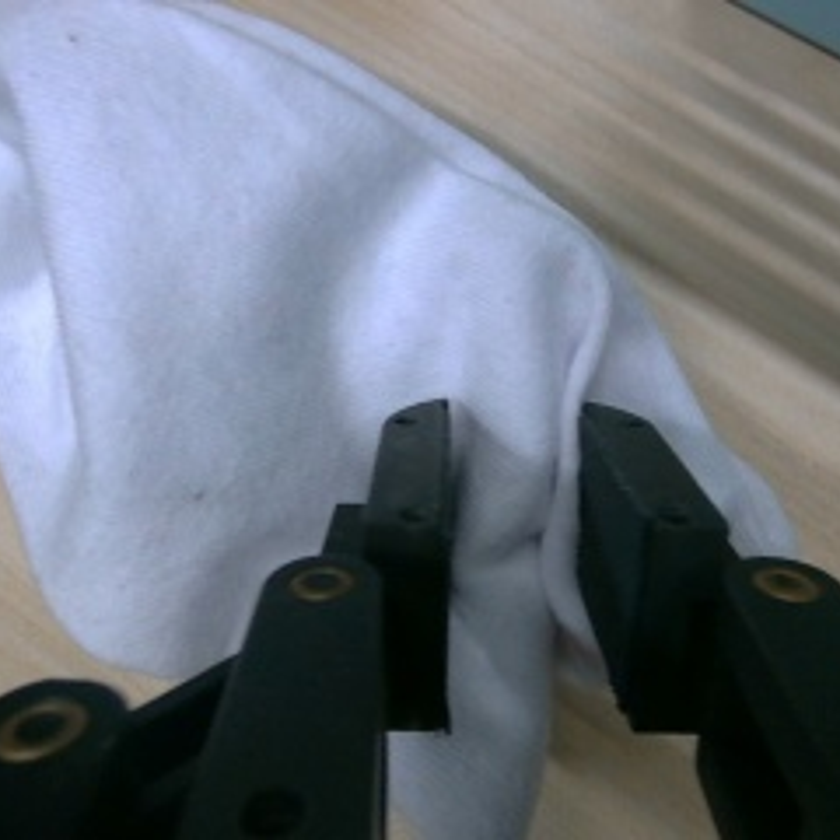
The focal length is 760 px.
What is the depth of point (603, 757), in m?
0.124
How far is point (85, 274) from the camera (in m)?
0.100
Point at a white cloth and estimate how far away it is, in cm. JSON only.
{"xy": [253, 264], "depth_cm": 10.3}
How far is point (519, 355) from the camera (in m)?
0.097
